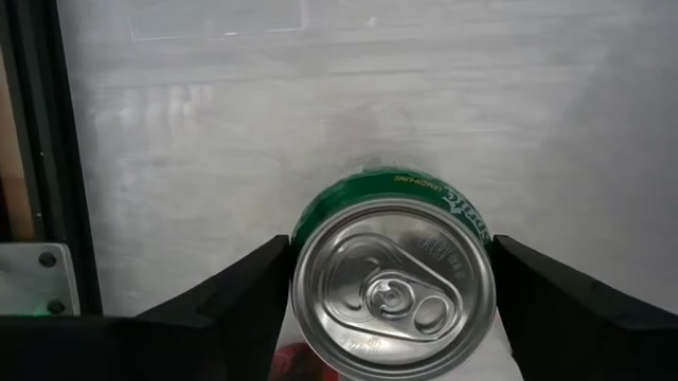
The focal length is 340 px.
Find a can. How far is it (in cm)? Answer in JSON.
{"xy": [394, 300], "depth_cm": 9.5}
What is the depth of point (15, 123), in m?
0.192
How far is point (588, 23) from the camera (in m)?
0.196
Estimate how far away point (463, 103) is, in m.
0.205
